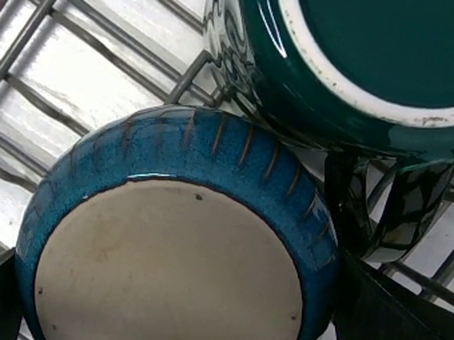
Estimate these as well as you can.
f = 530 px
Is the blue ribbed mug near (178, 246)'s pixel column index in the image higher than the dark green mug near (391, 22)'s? no
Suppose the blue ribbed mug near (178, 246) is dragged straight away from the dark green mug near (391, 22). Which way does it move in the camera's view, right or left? left
